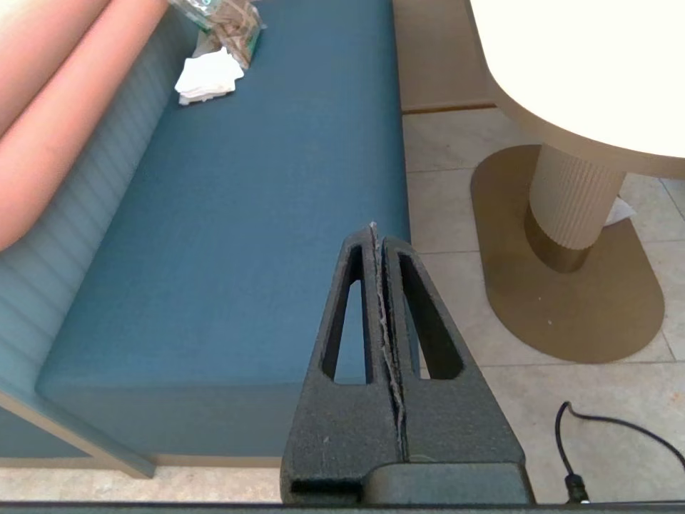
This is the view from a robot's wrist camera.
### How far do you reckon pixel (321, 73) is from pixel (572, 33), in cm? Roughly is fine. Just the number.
70

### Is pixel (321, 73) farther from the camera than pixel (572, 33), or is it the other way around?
pixel (321, 73)

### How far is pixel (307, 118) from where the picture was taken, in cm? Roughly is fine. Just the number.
98

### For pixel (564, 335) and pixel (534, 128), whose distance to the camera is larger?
pixel (564, 335)

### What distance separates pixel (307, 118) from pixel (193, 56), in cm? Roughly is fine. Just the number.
47

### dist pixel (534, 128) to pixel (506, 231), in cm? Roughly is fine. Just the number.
88

